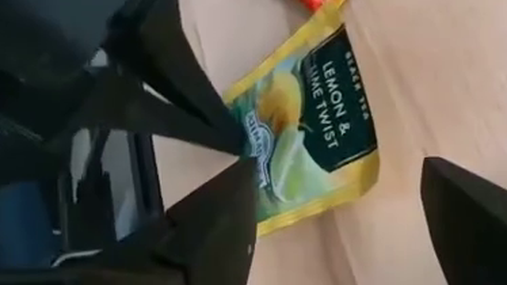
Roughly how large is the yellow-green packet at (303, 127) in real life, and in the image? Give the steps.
Physical size: about 6.8 cm
Edge pixels: (282, 45), (324, 210)
Size in the image = sqrt((324 - 282)^2 + (210 - 45)^2) = 170 px
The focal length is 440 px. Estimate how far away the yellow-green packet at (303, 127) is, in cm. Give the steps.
Depth = focal length * physical size / size in the image = 440 * 6.8 / 170 = 17.6 cm
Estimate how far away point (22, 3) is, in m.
0.08
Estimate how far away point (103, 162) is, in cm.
22.6
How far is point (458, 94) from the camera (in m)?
0.14
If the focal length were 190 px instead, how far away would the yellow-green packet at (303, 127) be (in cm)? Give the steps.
Depth = focal length * physical size / size in the image = 190 * 6.8 / 170 = 7.6 cm
